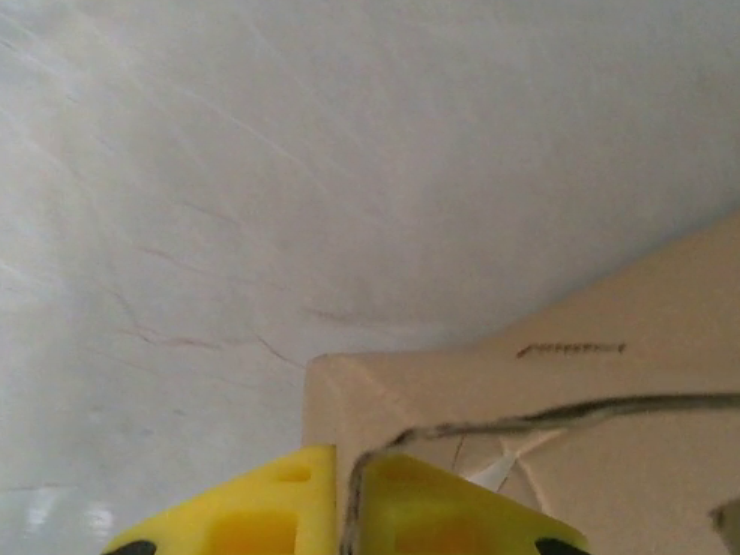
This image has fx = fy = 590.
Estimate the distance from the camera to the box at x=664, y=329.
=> approximately 19.0 cm
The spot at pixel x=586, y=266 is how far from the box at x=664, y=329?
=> approximately 3.0 cm
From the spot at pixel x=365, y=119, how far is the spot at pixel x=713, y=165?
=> approximately 11.8 cm
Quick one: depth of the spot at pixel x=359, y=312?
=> approximately 18.7 cm
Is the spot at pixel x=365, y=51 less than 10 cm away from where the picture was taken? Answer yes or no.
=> no
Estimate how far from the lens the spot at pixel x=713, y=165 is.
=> approximately 20.1 cm
